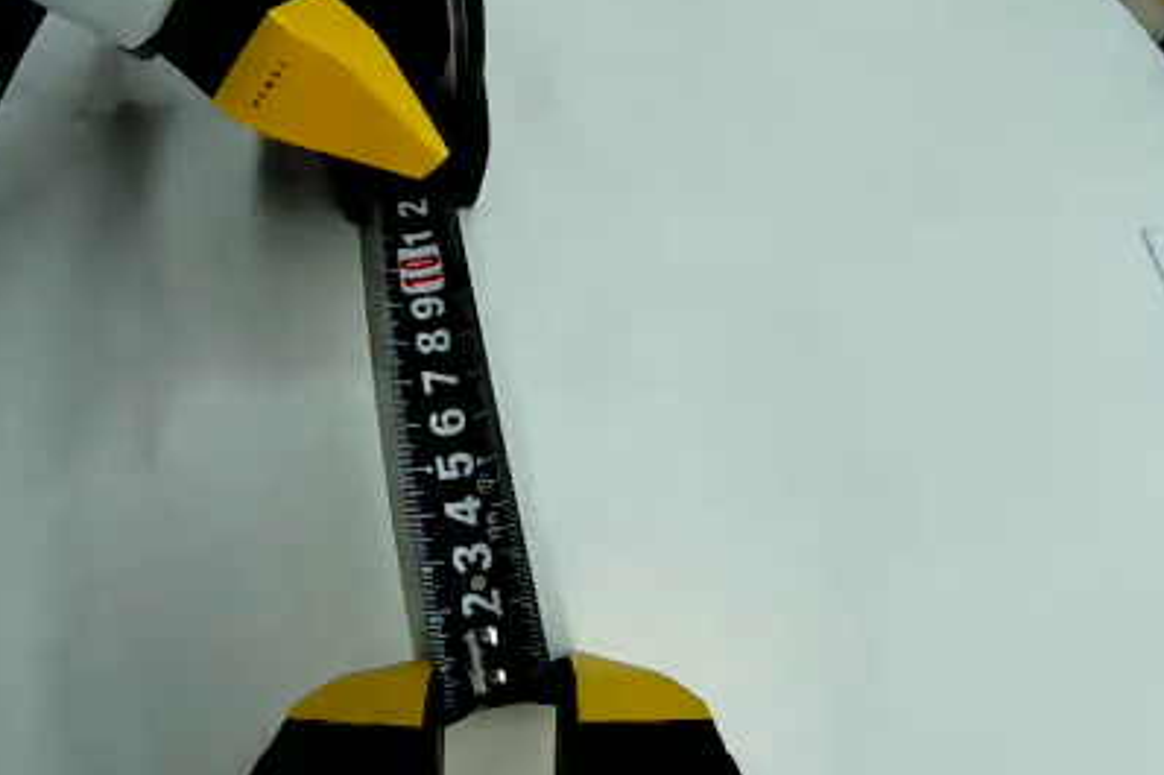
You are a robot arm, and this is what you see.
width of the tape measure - 0.9 inches.
